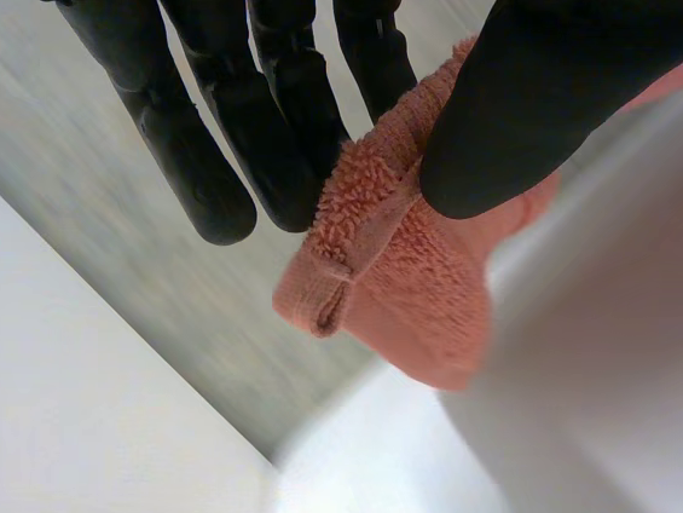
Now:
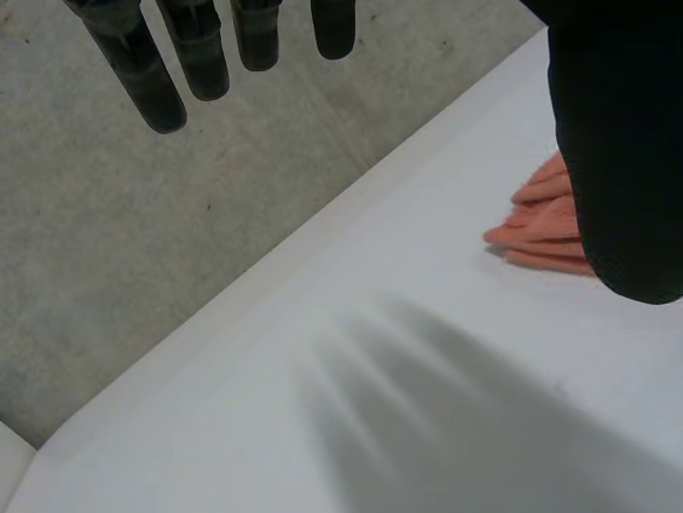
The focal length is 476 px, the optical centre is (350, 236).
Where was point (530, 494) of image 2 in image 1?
out of view
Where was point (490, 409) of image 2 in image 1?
out of view
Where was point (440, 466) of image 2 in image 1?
out of view
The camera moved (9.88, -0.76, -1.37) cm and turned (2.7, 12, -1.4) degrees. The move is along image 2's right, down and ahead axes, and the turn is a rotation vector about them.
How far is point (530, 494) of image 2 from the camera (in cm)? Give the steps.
Match in image 1: out of view, so can't triangulate
Depth ≈ 15.5 cm
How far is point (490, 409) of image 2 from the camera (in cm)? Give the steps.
Match in image 1: out of view, so can't triangulate
Depth ≈ 19.6 cm
